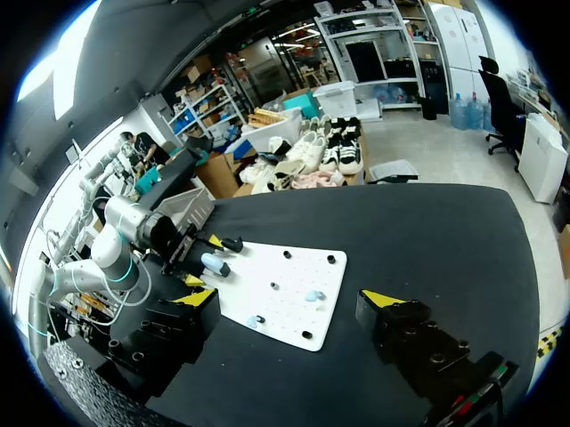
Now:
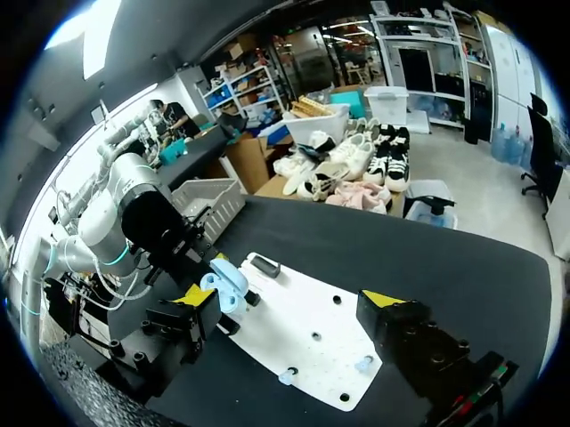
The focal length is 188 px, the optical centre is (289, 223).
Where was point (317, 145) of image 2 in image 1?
[275, 149]
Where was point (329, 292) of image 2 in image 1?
[282, 250]
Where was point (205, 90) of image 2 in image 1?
[169, 117]
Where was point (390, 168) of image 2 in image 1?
[342, 155]
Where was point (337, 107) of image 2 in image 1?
[289, 111]
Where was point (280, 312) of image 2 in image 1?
[246, 276]
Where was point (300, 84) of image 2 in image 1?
[258, 96]
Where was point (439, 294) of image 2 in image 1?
[380, 235]
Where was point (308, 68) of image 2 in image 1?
[265, 80]
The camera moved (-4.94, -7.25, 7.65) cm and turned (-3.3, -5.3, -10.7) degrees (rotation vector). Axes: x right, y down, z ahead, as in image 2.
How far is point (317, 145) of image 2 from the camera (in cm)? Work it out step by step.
Same point in image 1: (275, 149)
Lens distortion: too large to triangulate
Depth by eye: about 90.0 cm
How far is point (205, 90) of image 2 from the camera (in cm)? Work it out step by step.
Same point in image 1: (169, 117)
Lens distortion: too large to triangulate
Depth by eye: about 379.5 cm
